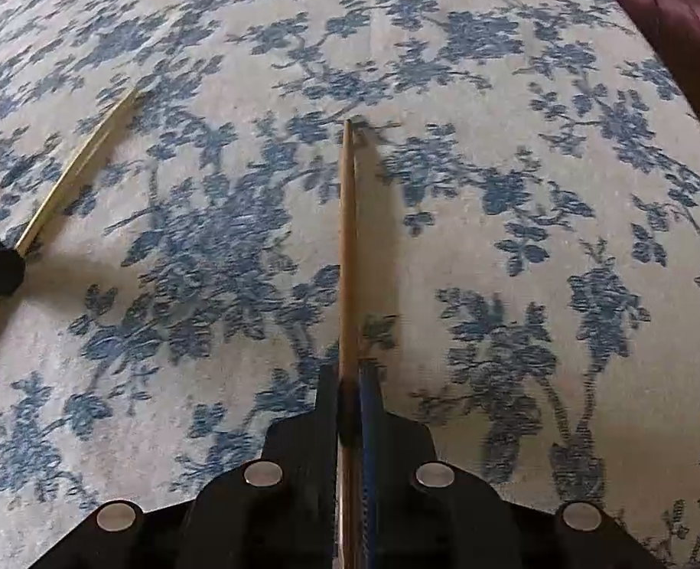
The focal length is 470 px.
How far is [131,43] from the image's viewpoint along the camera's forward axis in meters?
0.253

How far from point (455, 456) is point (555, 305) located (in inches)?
2.36

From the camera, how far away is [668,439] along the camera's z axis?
4.56 inches

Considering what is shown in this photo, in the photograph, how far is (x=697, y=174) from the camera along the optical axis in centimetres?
17.6

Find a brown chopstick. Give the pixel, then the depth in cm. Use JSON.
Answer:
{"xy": [347, 248], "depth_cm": 15.5}

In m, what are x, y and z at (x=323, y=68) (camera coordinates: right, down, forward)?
(-0.013, -0.108, 0.218)

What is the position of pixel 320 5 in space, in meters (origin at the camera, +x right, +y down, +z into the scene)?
(-0.019, -0.176, 0.261)

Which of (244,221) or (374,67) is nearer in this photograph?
(244,221)

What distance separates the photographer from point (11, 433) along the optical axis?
0.403 feet

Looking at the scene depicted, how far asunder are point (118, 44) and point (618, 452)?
340 mm

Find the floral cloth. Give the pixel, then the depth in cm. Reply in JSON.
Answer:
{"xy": [504, 210], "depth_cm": 16.5}

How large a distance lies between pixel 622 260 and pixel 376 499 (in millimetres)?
131

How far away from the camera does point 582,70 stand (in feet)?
0.717

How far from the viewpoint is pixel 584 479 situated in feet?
0.371

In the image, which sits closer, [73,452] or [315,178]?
[73,452]

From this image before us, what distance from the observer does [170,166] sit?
0.185 meters

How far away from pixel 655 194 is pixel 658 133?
5.0cm

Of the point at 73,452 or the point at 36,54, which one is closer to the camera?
the point at 73,452

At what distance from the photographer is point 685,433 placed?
11.6 cm
